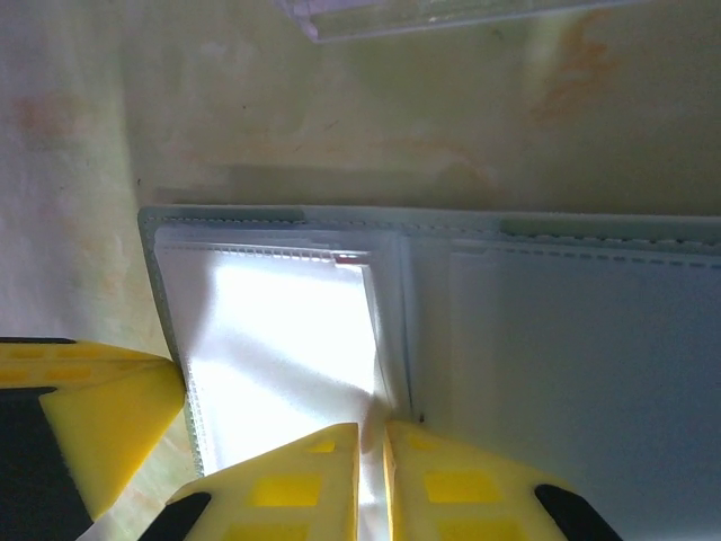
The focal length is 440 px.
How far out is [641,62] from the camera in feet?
0.19

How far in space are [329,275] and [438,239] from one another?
25 mm

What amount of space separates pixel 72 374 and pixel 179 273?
37 mm

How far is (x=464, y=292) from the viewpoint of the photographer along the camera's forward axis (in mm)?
78

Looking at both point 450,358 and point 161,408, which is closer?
point 450,358

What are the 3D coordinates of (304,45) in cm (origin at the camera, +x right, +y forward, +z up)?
(-1.2, 8.5, 4.4)

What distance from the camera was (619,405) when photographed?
6.9cm

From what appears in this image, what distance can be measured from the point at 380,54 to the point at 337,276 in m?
0.04

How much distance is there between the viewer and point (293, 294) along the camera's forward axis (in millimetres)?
98

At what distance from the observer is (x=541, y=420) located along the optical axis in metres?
0.08

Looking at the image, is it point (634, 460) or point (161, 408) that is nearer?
point (634, 460)

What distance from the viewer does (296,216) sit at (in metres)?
0.10

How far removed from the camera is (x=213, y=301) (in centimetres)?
11.5

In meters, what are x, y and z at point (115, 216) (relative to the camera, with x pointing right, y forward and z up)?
(-0.081, 0.142, 0.018)

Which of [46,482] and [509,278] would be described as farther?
[46,482]

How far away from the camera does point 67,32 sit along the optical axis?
0.418 ft

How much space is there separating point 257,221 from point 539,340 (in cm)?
6.7
